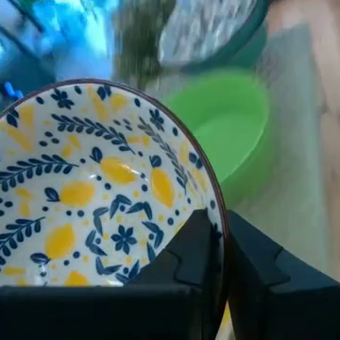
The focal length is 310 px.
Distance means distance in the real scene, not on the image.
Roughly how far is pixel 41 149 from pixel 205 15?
220mm

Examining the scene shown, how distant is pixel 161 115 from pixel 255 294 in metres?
0.06

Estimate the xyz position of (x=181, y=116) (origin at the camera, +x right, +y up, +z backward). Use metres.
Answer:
(0.012, 0.051, -0.296)

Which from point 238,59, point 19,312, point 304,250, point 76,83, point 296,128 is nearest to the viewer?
point 19,312

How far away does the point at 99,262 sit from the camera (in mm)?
144

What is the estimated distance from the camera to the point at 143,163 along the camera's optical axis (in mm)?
136

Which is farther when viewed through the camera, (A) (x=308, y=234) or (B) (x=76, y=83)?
(A) (x=308, y=234)

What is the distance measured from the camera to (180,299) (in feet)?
0.12

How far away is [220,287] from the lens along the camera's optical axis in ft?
0.29

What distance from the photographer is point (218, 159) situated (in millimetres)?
270

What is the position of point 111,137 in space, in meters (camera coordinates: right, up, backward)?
(-0.025, 0.014, -0.136)

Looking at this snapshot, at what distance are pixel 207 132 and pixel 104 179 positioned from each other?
167 mm

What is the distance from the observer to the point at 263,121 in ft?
0.71

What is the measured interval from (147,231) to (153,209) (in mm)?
11

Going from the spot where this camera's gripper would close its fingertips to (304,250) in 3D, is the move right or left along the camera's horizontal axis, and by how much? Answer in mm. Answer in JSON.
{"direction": "right", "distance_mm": 76}

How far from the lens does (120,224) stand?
0.14 metres

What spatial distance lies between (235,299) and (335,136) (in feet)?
1.19

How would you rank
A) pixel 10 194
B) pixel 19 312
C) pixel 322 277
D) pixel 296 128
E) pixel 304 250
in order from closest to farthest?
pixel 19 312 < pixel 322 277 < pixel 10 194 < pixel 304 250 < pixel 296 128

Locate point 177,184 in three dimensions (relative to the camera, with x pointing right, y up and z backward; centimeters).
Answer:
(0.3, -0.6, -12.7)

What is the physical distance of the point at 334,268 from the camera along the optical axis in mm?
306

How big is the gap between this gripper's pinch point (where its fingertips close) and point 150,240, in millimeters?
39

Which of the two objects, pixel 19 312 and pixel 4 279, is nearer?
pixel 19 312

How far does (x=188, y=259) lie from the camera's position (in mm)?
69

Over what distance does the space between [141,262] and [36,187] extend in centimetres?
6.2

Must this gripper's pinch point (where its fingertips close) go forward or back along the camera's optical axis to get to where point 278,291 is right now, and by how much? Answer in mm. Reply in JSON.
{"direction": "back", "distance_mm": 54}

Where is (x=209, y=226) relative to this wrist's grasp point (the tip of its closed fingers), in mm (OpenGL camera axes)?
(-5, 3, 18)

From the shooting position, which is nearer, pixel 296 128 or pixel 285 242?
pixel 285 242
